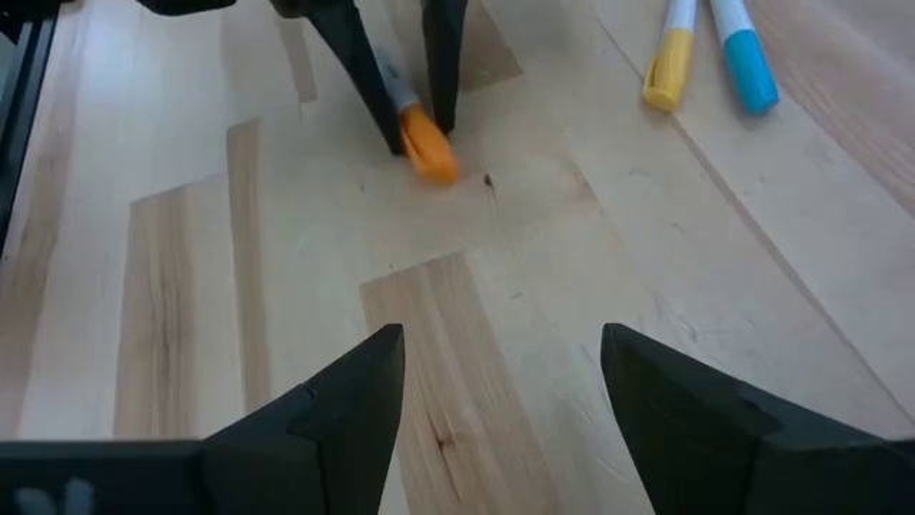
The approach depth from the fingertips to the orange-capped marker near [426, 145] is about 0.085 meters.
For the fingers to line up with the orange-capped marker near [426, 145], the hand should shift 0.023 meters to the left.
Ignoring sideways offset, the blue-capped marker near [745, 56] is ahead of the fingertips along the tool axis by 0.097 meters.
In the wrist camera image, the vertical offset of the yellow cap near [668, 70] from the gripper's pointing line is 0.061 meters up.
For a straight-on approach to the blue-capped marker near [745, 56], shift the end effector 0.099 meters to the right and 0.067 meters up.
Laterally, the yellow cap near [668, 70] lies away from the gripper tips by 0.070 meters to the right.
Ignoring sideways offset, the yellow cap near [668, 70] is ahead of the fingertips along the tool axis by 0.098 meters.
